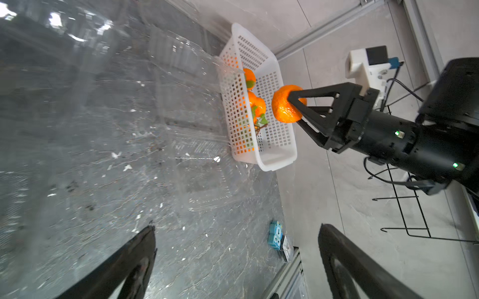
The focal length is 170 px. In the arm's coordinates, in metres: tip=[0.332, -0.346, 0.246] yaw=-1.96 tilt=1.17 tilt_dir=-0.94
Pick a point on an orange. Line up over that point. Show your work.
Orange: at (287, 113)
Going straight down, the gripper lands at: (107, 230)
Gap right in the image ≈ 0.135 m
Gap up in the image ≈ 0.155 m
Image right, in the arm's axes = (cos(yaw), sin(yaw)) = (cos(-1.96), sin(-1.96)) = (-0.379, -0.925)
Image up, in the arm's axes = (-sin(yaw), cos(yaw)) = (0.925, -0.379)
Move = gap right * image right + gap up * image up = 0.135 * (-0.379, -0.925) + 0.155 * (0.925, -0.379) = (0.092, -0.184) m
Goal = tip + move = (0.332, -0.346) + (0.092, -0.184) = (0.424, -0.530) m
Distance to move = sqrt(0.092^2 + (-0.184)^2) = 0.206 m
Lined up before moving (within 0.02 m)? 0.206 >= 0.02, so no
